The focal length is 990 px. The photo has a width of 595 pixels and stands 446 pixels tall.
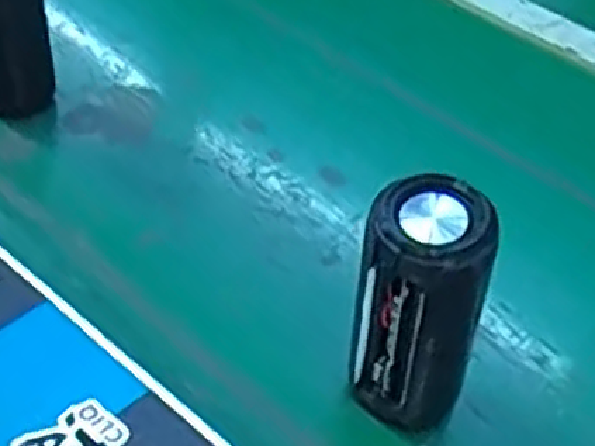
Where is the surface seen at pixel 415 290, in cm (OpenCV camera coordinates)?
(5.6, 3.2, 47.5)

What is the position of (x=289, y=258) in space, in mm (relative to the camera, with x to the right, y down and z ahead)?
(-6, 23, 651)

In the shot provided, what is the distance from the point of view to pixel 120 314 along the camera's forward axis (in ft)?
1.912

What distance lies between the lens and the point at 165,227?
0.659 m

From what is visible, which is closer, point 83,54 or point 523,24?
point 83,54

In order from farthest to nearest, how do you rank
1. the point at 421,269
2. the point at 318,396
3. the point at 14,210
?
1. the point at 14,210
2. the point at 318,396
3. the point at 421,269

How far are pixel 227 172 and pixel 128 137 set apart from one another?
0.277ft

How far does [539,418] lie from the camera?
1.884 feet

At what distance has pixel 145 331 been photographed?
58.3 cm

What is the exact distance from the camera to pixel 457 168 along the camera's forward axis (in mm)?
754

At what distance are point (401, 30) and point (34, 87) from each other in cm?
32.6

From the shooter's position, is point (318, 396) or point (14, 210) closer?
point (318, 396)

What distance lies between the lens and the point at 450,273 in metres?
0.469

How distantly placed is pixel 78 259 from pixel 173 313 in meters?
0.070

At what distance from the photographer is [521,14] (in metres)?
0.900

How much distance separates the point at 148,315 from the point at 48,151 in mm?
188

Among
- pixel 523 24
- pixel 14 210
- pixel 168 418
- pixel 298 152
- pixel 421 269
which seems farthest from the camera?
pixel 523 24

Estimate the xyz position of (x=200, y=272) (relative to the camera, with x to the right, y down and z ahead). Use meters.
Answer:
(-0.062, 0.032, 0.635)

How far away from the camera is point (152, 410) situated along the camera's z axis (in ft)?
1.741

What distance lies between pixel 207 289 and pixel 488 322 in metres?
0.176

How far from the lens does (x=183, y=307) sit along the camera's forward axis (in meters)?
0.611

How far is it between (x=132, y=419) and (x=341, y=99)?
1.194ft
